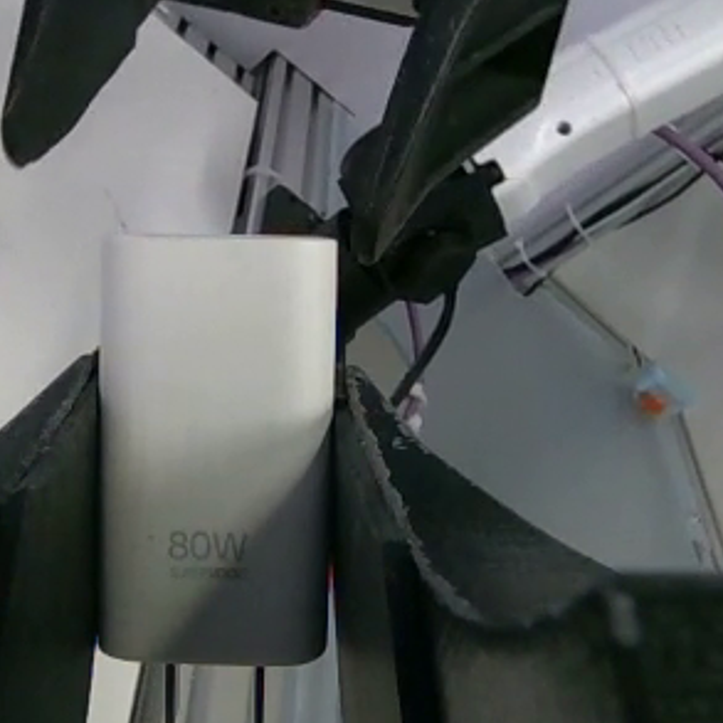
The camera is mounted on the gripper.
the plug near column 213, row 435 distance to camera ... 4.8 in
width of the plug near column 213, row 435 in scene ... 1.1 in
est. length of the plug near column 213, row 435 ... 2.1 in
